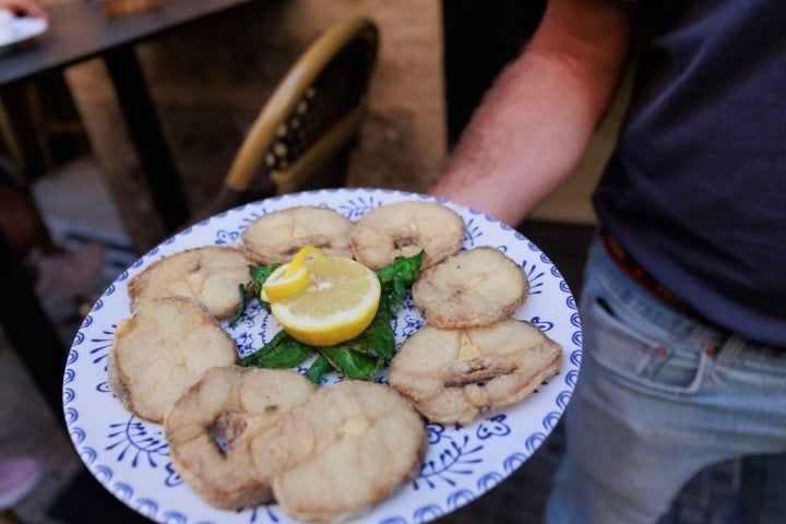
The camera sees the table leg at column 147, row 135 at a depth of 164.9 centimetres.
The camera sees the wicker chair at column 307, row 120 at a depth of 124.5 centimetres.
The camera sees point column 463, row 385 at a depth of 70.3 centimetres.
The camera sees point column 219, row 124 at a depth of 191.9 centimetres.
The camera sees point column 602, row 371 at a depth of 96.3 centimetres.
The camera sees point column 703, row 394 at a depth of 89.2 centimetres.
